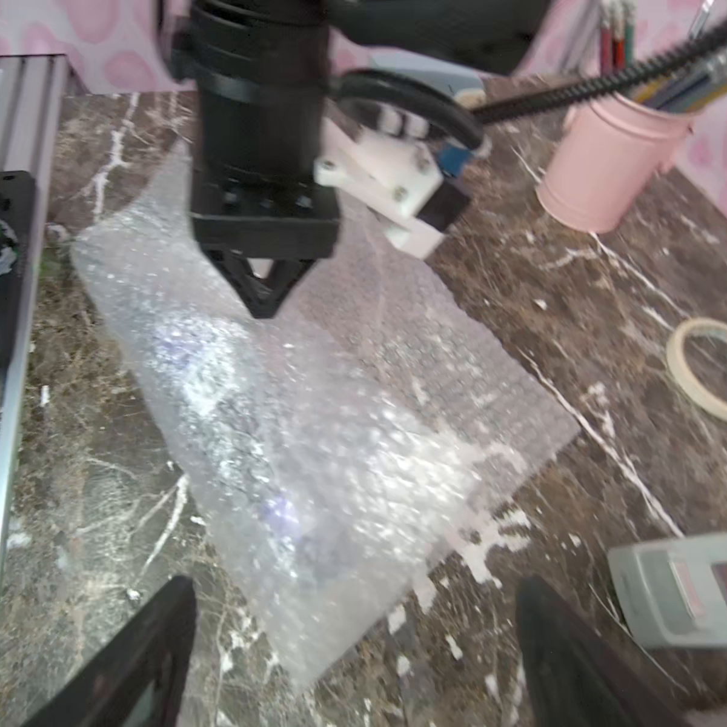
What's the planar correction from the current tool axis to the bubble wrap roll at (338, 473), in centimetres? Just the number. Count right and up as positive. [-1.1, -9.5]
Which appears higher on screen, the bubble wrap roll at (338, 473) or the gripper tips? the bubble wrap roll at (338, 473)
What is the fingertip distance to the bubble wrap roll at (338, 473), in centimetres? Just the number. 17.9
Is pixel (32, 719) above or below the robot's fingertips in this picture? below
